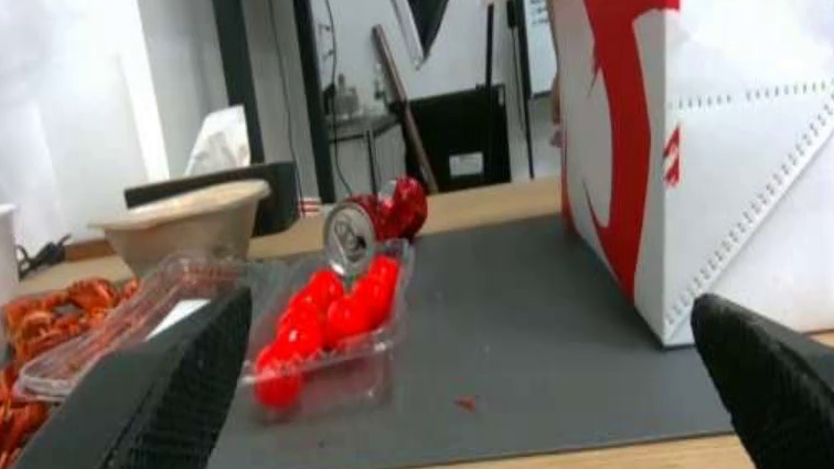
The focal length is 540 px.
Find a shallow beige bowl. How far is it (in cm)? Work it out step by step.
Position in the image: (211, 217)
Edge pixels: (110, 241), (254, 218)
Apparent span = √((254 - 110)² + (241 - 218)²) = 146 px
Physical span ≈ 14.8 cm
Distance from the camera = focal length · physical span / apparent span = 540 · 14.8 / 146 = 54.7 cm
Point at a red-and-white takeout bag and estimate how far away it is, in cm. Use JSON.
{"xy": [755, 30], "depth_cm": 25.1}
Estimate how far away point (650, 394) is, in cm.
24.9
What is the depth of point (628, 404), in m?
0.25
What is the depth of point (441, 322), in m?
0.38
